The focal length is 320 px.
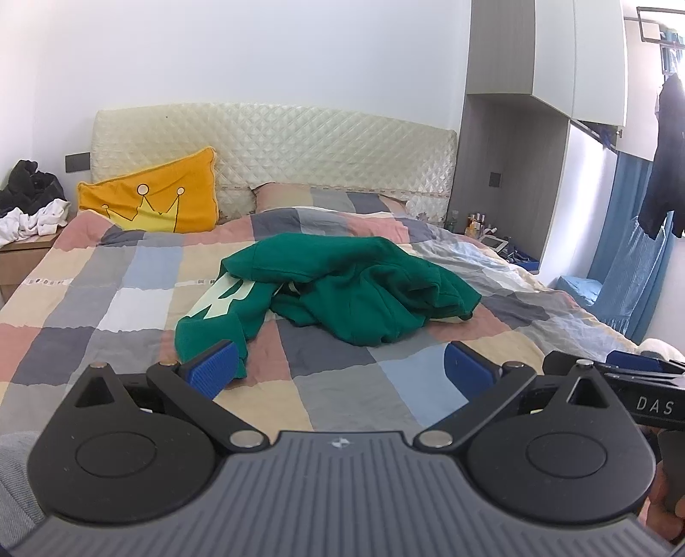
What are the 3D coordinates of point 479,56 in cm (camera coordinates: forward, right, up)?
(141.2, 77.5, 119.8)

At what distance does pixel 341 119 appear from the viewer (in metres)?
1.419

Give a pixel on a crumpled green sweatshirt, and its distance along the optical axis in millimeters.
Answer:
(343, 291), 730 millimeters

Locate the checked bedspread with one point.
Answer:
(129, 300)

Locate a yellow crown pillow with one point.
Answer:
(154, 206)

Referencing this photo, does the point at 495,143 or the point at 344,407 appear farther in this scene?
the point at 495,143

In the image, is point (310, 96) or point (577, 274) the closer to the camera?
point (310, 96)

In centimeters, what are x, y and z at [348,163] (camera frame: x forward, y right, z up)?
(149.8, 2.9, 50.1)

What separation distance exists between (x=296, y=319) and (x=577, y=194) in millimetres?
1828

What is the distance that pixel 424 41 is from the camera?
143.6cm

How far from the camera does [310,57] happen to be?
131.8 cm

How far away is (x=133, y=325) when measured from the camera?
0.579m

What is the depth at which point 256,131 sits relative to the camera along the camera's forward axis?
51.90 inches

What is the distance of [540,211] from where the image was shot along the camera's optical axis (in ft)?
5.260

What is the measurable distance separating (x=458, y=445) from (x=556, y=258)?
2.046 metres

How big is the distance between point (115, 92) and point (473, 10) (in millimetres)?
2023

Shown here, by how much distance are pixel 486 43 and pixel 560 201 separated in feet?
3.235

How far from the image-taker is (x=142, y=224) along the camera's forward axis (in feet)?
3.482

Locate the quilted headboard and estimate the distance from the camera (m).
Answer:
(274, 146), 1.367 m

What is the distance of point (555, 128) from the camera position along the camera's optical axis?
1.408 meters

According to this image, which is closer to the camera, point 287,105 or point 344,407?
point 344,407
